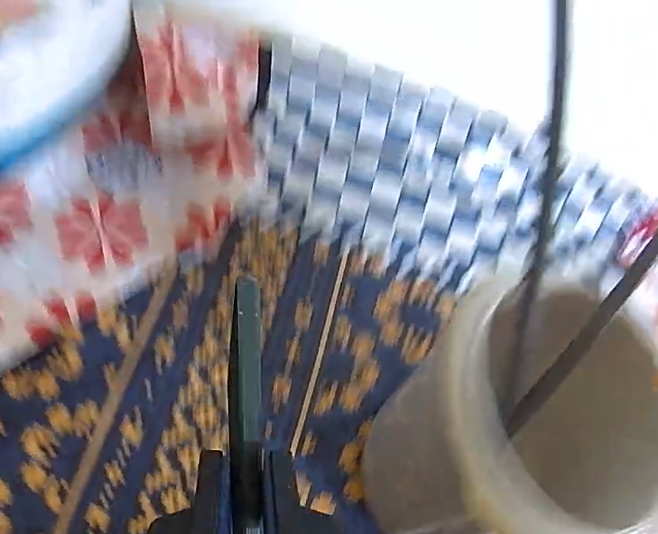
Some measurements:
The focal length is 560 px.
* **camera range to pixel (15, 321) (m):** 0.198
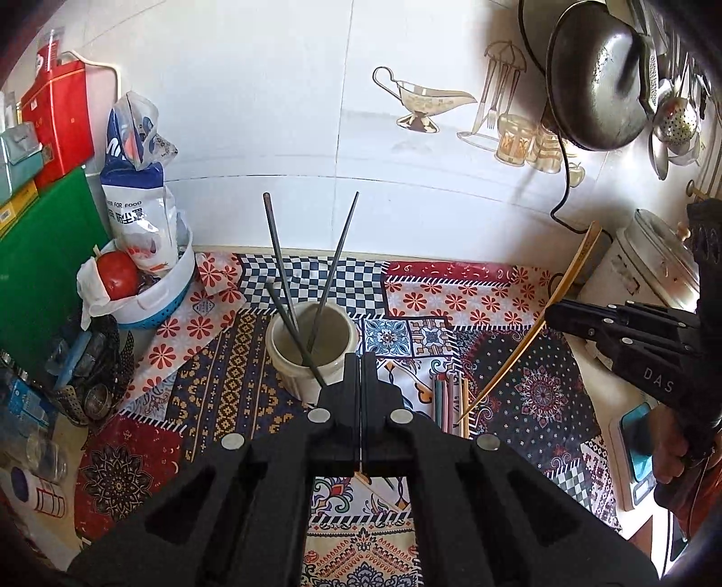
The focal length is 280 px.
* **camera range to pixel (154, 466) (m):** 0.212
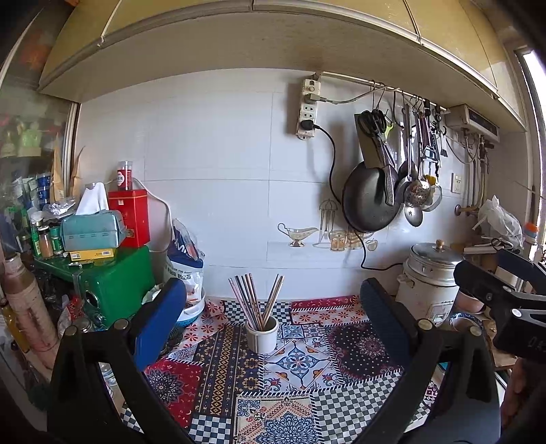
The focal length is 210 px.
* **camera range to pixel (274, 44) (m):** 0.420
